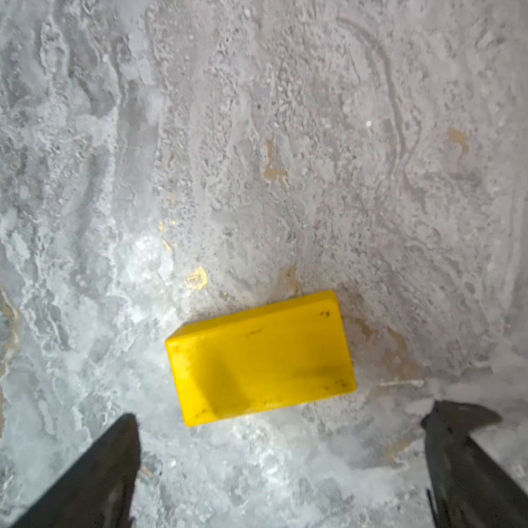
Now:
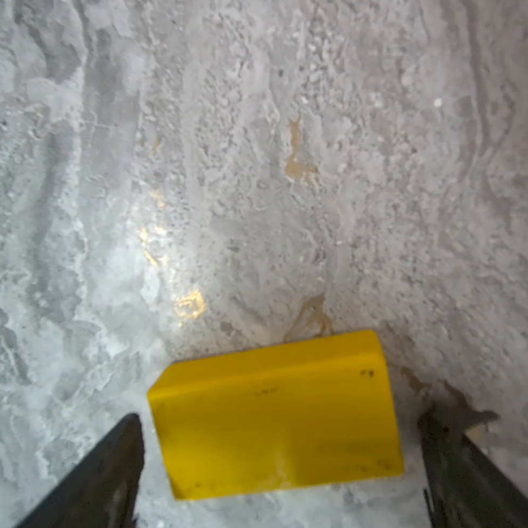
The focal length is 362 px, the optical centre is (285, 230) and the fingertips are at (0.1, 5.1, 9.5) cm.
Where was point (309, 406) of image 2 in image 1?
[285, 342]
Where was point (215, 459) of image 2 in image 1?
[216, 388]
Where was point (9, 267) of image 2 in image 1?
[57, 257]
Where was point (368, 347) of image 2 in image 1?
[326, 296]
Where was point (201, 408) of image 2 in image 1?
[205, 349]
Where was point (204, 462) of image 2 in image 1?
[208, 392]
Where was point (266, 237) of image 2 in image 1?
[251, 224]
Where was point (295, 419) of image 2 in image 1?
[275, 352]
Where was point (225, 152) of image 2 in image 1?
[220, 163]
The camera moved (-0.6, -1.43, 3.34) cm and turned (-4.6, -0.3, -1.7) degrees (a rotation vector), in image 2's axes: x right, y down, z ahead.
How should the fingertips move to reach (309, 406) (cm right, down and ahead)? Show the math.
Same point in image 1: (285, 342)
Lens distortion: small
Corrected for the turn = (285, 342) rotated by (4.6, 0.3, 1.7) degrees = (284, 311)
Parallax in y = 311 - 406 = -95 px
Pixels from centre = 311 - 230 = 81 px
Depth = (focal length × move down - pixels from centre × move ahead) / parallax = (362 × (-1.43) - 81 × 3.34) / (-95) = (-517.66 - 270.54) / (-95) = -788.2 / (-95) = 8.3 cm
Right of the camera ≈ 0.6 cm
Down from the camera ≈ 3.8 cm
Offset = (right, down, depth) - fingertips = (0.6, 3.8, 8.3) - (0.1, 5.1, 9.5) = (0.5, -1.3, -1.2) cm
Between the fingers? maybe
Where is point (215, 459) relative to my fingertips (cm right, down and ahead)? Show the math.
Same point in image 1: (216, 388)
Lens distortion: small
Corrected for the turn = (216, 388) rotated by (4.6, 0.3, 1.7) degrees = (216, 352)
Parallax in y = 352 - 459 = -107 px
Pixels from centre = 352 - 230 = 122 px
Depth = (focal length × move down - pixels from centre × move ahead) / parallax = (362 × (-1.43) - 122 × 3.34) / (-107) = (-517.66 - 407.48) / (-107) = -925.14 / (-107) = 8.6 cm
Right of the camera ≈ -1.7 cm
Down from the camera ≈ 5.1 cm
Offset = (right, down, depth) - fingertips = (-1.7, 5.1, 8.6) - (0.1, 5.1, 9.5) = (-1.8, 0.0, -0.9) cm
Between the fingers? yes
